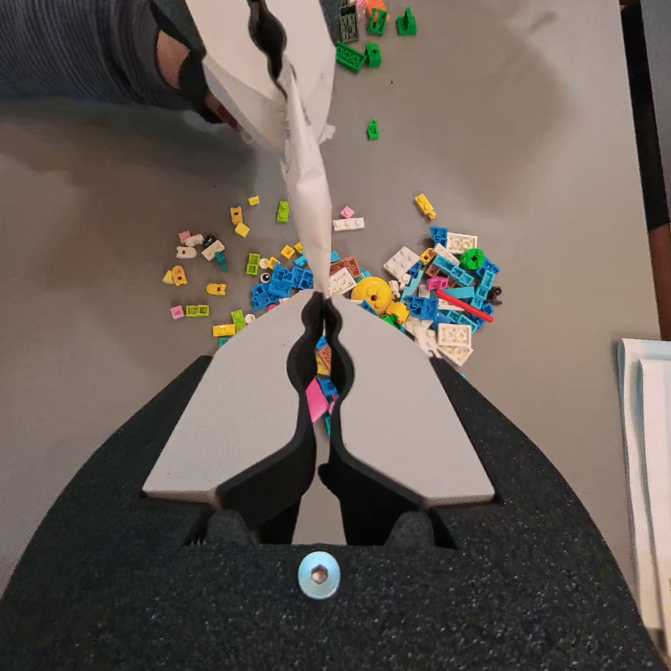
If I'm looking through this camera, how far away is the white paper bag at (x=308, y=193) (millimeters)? 121
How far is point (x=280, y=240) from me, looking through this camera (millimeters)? 280
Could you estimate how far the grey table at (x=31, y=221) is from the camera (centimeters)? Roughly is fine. 27
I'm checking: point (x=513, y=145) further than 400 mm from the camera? No.
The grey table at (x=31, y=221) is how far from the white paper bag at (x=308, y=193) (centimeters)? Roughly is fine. 27
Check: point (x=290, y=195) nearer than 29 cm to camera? Yes.
